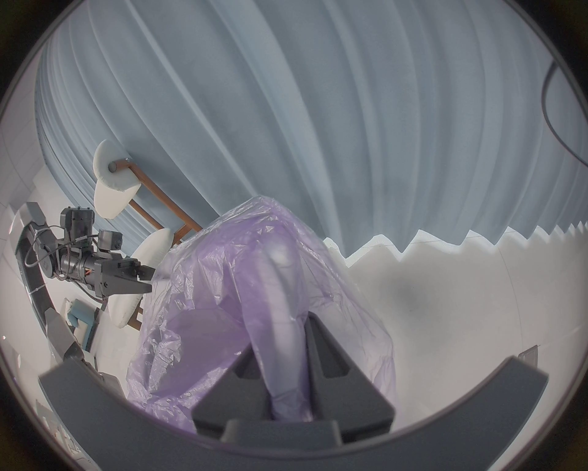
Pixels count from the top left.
Query: How far are point column 401, row 111 and point column 324, row 212 from each other? (Unit: inches) No need to be exact. Leave out the unit.
Result: 13
Query: In this picture, how far from the camera is point column 233, row 114? (Unit: inches) No need to be exact. Leave out the unit.
Result: 12
Query: Give me the depth of point column 401, row 111. (Unit: inches) No need to be exact. Leave out the unit.
Result: 8
